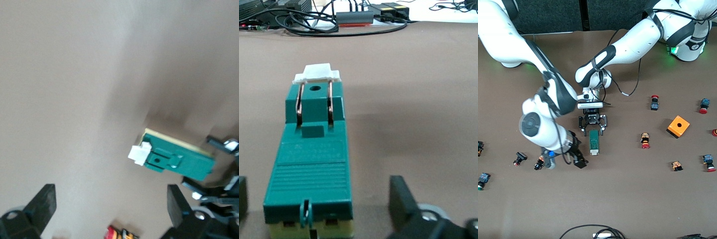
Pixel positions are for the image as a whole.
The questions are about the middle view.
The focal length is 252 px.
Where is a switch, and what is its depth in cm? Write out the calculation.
Location: (313, 161)
Edges: (276, 156), (348, 151)
Size in the image = √((348 - 276)² + (156 - 151)²) = 72 px
True size ≈ 4.3 cm
Depth = focal length × true size / size in the image = 252 × 4.3 / 72 = 15.0 cm
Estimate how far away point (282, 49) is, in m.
0.460
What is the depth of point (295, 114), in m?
0.176
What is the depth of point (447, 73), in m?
0.325
